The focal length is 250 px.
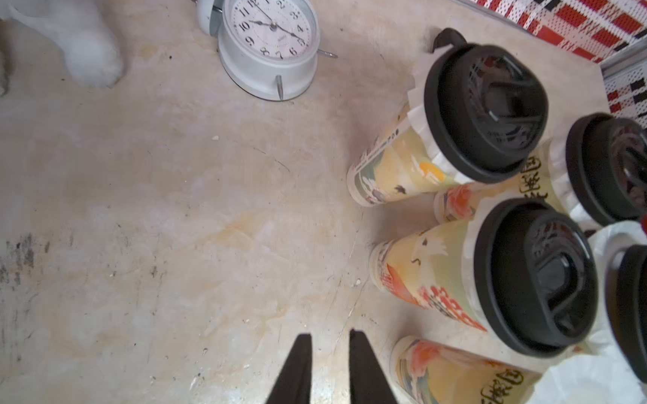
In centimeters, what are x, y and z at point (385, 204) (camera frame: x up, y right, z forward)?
(-0.3, 8.1, 33.0)

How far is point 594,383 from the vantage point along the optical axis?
0.149 m

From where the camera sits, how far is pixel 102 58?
236mm

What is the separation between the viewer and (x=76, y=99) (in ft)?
0.813

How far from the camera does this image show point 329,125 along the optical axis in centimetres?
32.7

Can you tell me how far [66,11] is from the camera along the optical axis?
20.6 centimetres

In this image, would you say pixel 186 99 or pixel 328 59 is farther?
pixel 328 59

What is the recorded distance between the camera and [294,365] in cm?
7.6

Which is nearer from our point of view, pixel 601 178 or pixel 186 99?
pixel 601 178

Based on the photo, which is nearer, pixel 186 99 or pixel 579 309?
pixel 579 309

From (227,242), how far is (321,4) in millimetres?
332

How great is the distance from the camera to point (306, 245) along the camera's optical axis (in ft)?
0.942

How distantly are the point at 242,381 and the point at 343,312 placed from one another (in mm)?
117

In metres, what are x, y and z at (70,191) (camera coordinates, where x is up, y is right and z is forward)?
(0.009, -0.227, 0.233)

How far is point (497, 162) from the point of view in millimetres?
153

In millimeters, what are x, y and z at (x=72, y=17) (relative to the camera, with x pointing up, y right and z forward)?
(141, -204, 211)

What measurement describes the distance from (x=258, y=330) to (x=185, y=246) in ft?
0.348

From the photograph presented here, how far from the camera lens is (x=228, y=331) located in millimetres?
248

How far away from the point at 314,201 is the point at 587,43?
74.8 cm

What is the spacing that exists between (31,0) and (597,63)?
99.9cm

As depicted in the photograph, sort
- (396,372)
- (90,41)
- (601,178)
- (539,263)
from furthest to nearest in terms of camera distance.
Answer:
(396,372), (90,41), (601,178), (539,263)

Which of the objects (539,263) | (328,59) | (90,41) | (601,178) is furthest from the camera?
(328,59)

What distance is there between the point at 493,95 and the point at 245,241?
0.793ft
